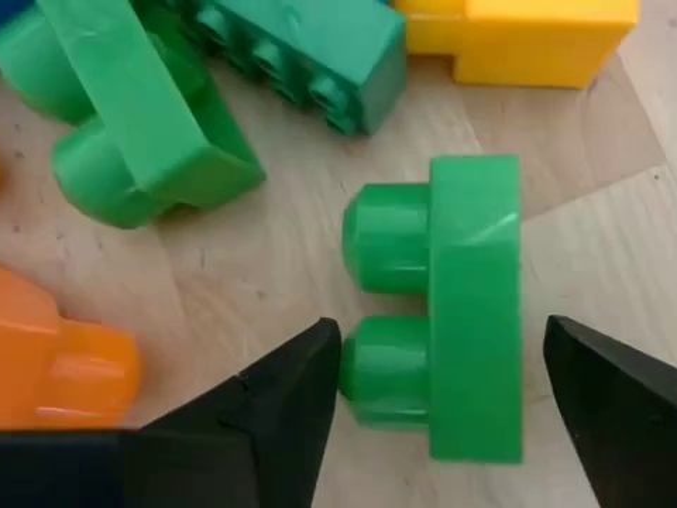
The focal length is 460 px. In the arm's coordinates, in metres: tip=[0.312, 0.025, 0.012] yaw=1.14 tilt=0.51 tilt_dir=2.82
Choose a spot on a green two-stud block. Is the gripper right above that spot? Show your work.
Green two-stud block: at (452, 302)
Spot straight below the gripper: (441, 333)
Gap right in the image ~ 0.001 m
Gap up in the image ~ 0.007 m
Image right, in the arm's axes = (cos(yaw), sin(yaw)) = (cos(1.14), sin(1.14)) = (0.418, 0.909)
Image up, in the arm's axes = (-sin(yaw), cos(yaw)) = (-0.909, 0.418)
Move = gap right * image right + gap up * image up = 0.001 * (0.418, 0.909) + 0.007 * (-0.909, 0.418) = (-0.006, 0.004) m
New position = tip + move = (0.312, 0.025) + (-0.006, 0.004) = (0.306, 0.029) m
Length of the move = sqrt((-0.006)**2 + 0.004**2) = 0.007 m
Lined up (within 0.02 m)? 0.007 < 0.02, so yes
